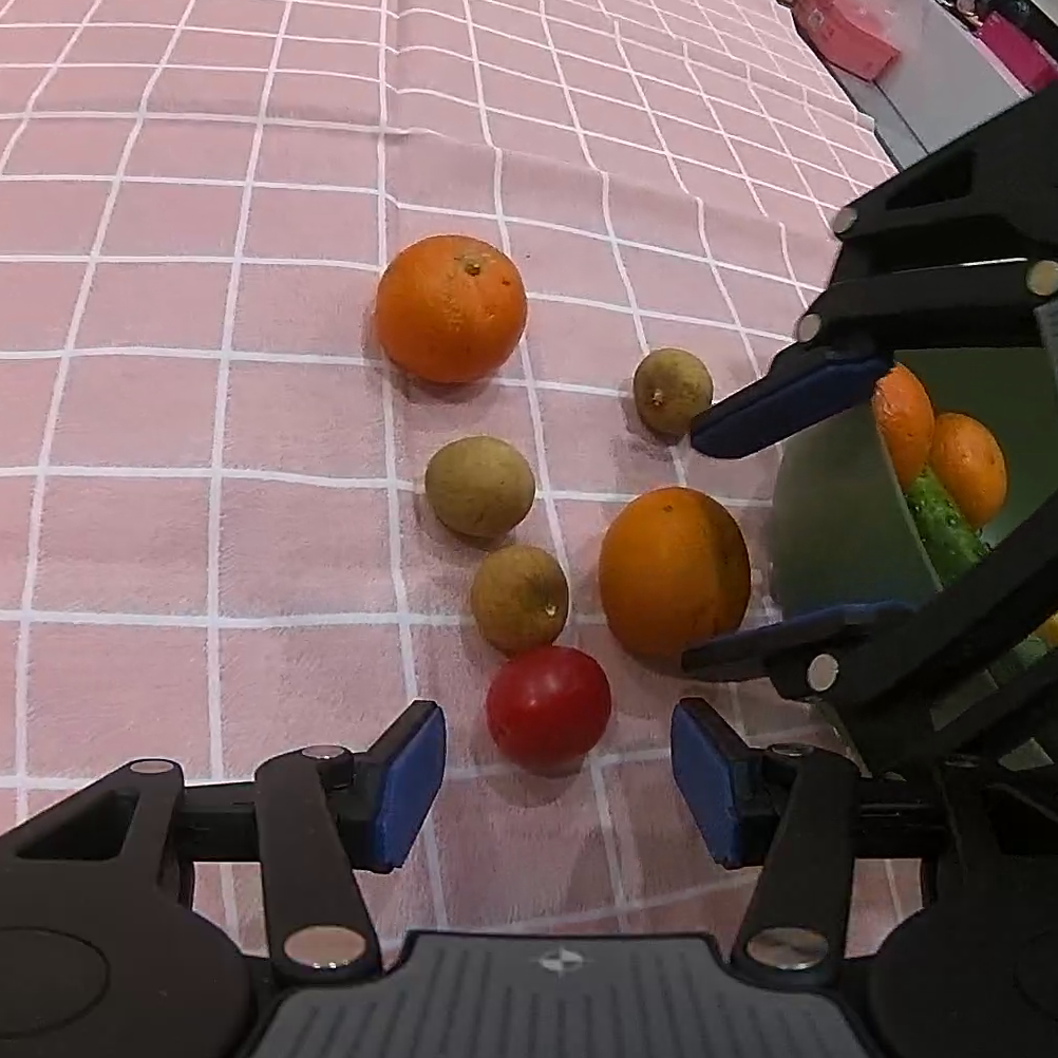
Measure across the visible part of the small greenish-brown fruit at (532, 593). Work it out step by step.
Real size ≈ 2.3 cm
Opposite edges: (473, 613), (566, 582)
Size in the image = √((566 - 473)² + (613 - 582)²) = 98 px
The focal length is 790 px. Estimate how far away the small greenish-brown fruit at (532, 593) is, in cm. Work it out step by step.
Distance = focal length × real size / size in the image = 790 × 2.3 / 98 = 18.5 cm
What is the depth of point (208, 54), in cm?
25.6
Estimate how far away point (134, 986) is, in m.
0.046
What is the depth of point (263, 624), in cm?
17.5
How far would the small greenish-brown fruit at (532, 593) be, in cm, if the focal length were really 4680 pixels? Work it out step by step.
Distance = focal length × real size / size in the image = 4680 × 2.3 / 98 = 109.8 cm
